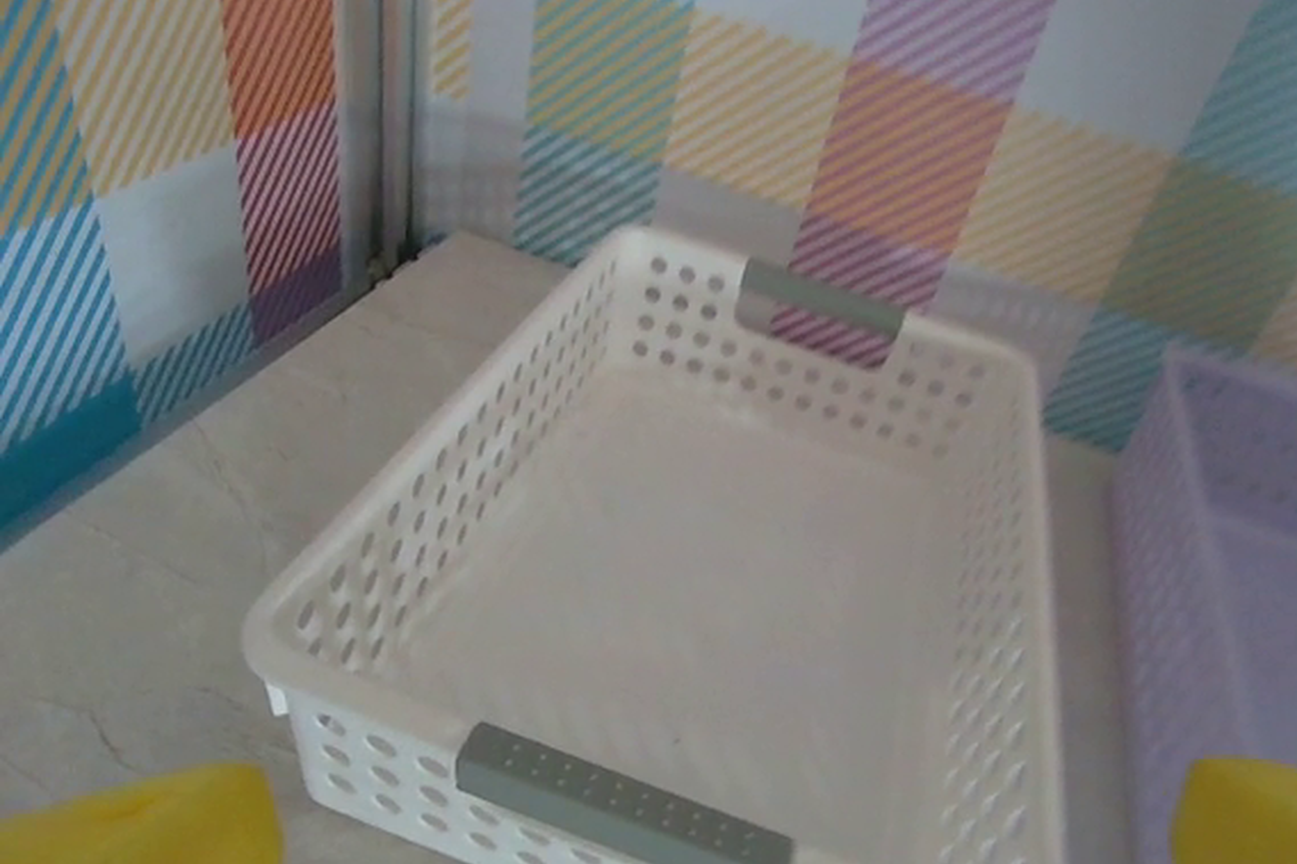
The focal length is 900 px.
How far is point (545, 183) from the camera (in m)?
0.549
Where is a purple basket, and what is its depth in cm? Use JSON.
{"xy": [1284, 511], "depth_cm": 49.3}
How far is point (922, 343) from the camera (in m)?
0.426
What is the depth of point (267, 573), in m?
0.332
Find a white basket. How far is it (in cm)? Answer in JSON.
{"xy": [716, 559], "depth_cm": 38.3}
